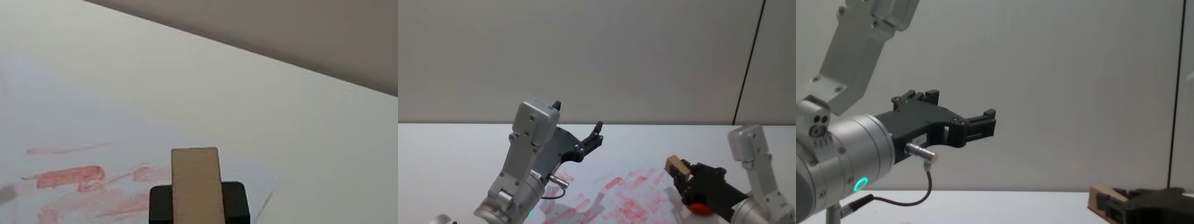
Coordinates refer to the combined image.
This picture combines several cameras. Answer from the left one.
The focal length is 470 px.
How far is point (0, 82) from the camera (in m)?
0.362
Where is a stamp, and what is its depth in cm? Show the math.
Location: (197, 213)
Edge pixels: (173, 222), (227, 220)
Apparent size = √((227 − 173)² + (222 − 220)²) = 54 px
Real size ≈ 1.7 cm
Distance = focal length × real size / apparent size = 470 × 1.7 / 54 = 14.8 cm
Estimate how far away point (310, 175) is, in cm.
29.5
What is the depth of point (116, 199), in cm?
27.7
